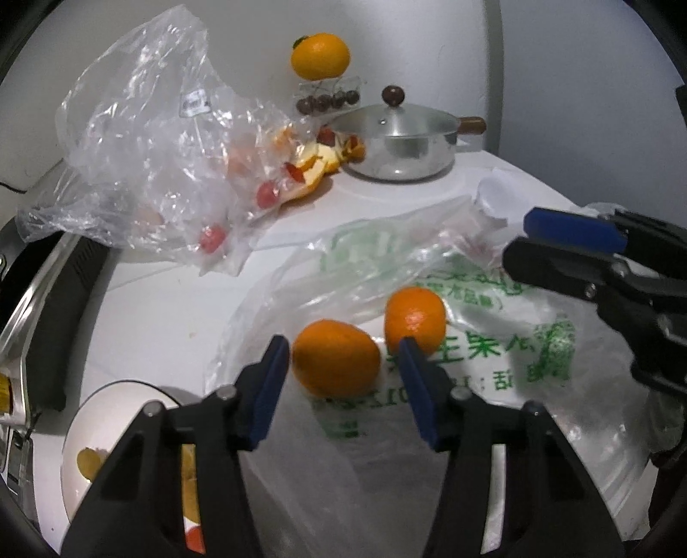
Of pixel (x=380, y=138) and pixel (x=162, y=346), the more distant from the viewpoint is pixel (x=380, y=138).
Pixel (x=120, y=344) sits 176 mm from the camera.
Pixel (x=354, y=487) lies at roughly 99 mm from the camera.
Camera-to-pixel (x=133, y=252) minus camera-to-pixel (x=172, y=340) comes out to 104 mm.
